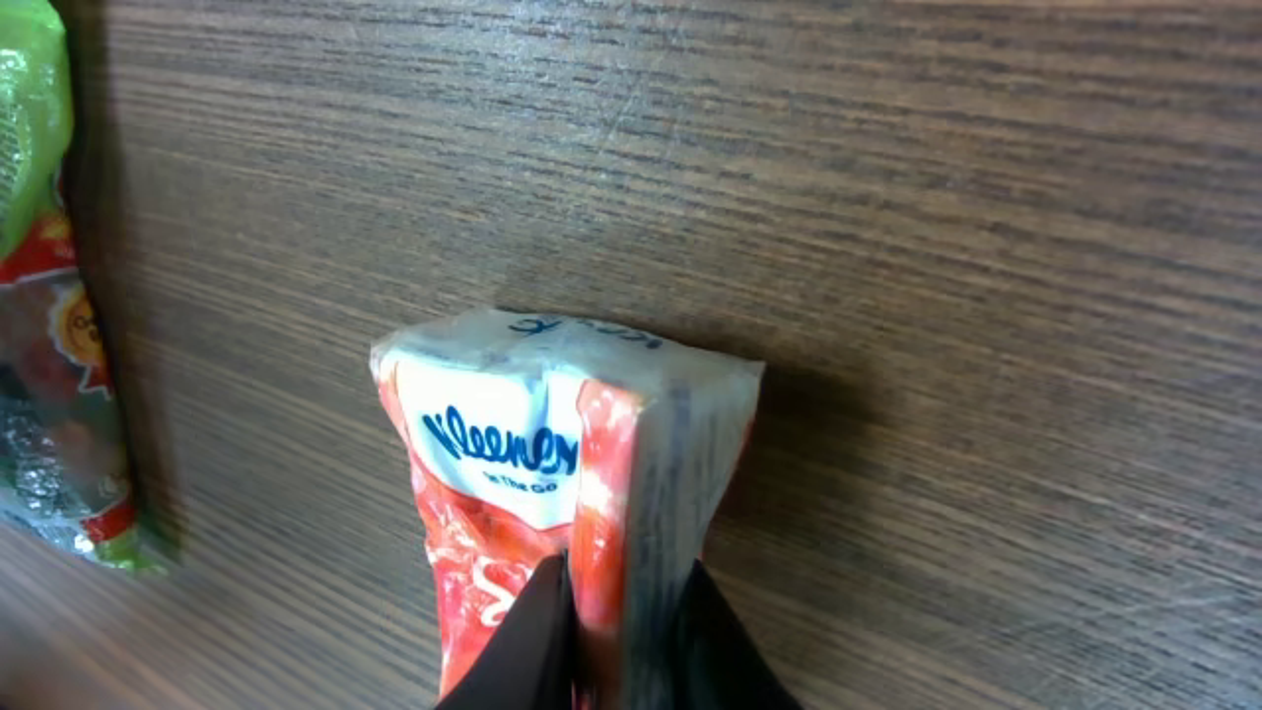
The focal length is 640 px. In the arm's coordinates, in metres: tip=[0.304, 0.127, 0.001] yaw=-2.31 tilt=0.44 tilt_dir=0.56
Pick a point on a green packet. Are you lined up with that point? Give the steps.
Green packet: pixel (68, 499)
Spot straight below the gripper: (661, 534)
Offset right in the image: about -0.163 m
Offset up in the image: about -0.027 m (measured in the arm's xy plane; from this camera angle, the point appears above the landing spot)
Image right, in the arm's axes = (cos(yaw), sin(yaw)) = (cos(-2.31), sin(-2.31)) = (-0.674, -0.739)
Image up, in the arm's axes = (-sin(yaw), cos(yaw)) = (0.739, -0.674)
Move = offset right * image right + offset up * image up = -0.163 * (-0.674, -0.739) + (-0.027) * (0.739, -0.674) = (0.090, 0.139) m
New position = tip + move = (0.304, 0.127) + (0.090, 0.139) = (0.394, 0.266) m
Distance to move = sqrt(0.090^2 + 0.139^2) = 0.166 m
Lined up (within 0.02 m)? 0.166 >= 0.02, so no
